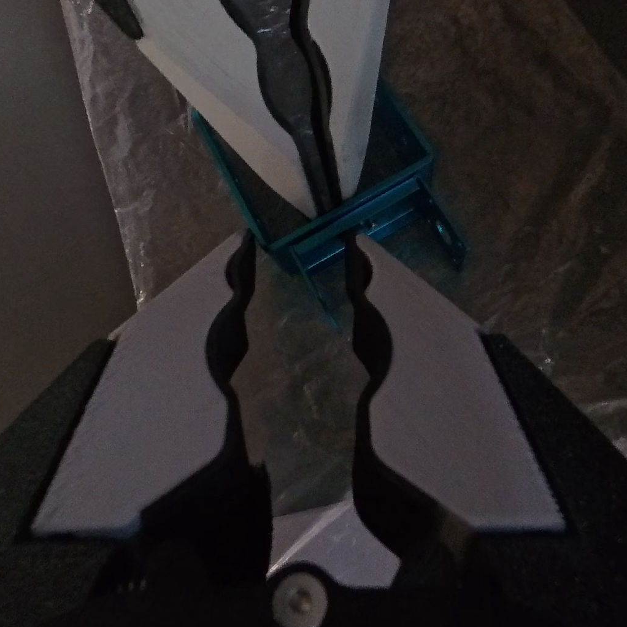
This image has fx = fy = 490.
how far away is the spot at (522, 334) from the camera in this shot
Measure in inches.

approx. 5.7 inches

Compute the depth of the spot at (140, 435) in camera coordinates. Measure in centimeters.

approx. 7.5 centimeters

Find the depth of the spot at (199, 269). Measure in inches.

approx. 4.5 inches

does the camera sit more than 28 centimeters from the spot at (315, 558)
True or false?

false

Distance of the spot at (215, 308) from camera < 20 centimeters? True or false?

true

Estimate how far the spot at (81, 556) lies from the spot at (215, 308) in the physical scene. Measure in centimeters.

approx. 5.1 centimeters

